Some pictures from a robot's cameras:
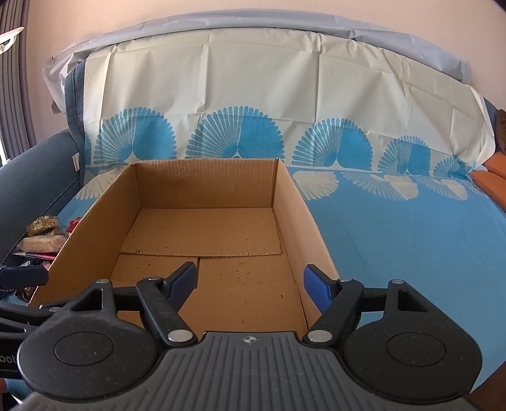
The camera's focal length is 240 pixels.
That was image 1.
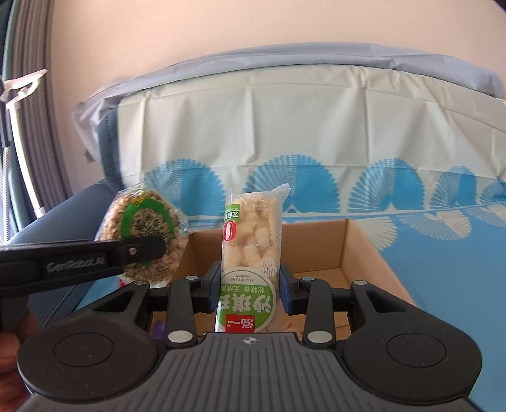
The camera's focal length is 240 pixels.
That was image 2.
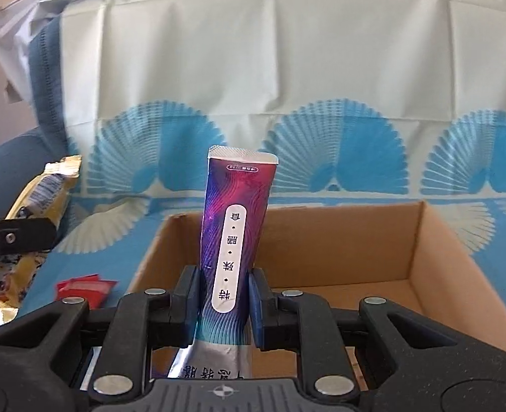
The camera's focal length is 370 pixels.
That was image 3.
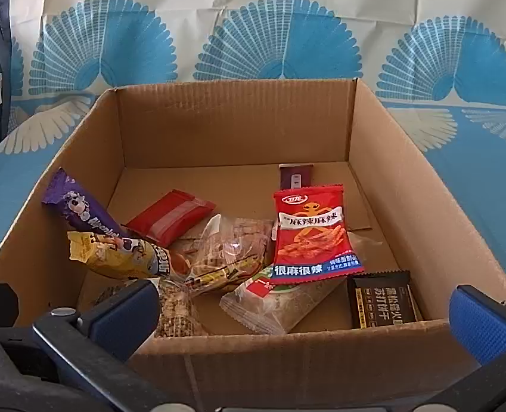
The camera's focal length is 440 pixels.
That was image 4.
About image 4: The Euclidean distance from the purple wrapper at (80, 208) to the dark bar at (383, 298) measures 22.7 centimetres.
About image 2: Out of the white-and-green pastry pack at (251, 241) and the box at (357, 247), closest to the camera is the white-and-green pastry pack.
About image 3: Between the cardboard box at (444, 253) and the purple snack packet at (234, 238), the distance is 26.0 centimetres.
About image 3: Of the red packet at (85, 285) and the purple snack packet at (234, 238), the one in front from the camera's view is the purple snack packet.
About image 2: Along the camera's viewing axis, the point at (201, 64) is 56.9 centimetres out.
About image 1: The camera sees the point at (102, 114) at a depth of 54.0 centimetres.
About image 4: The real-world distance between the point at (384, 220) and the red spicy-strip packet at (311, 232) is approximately 8.5 centimetres.
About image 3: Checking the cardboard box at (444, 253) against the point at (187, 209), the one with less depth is the cardboard box at (444, 253).
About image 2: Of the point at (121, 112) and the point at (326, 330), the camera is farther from the point at (121, 112).
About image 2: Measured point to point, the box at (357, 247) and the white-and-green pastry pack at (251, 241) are 26.6 centimetres apart.
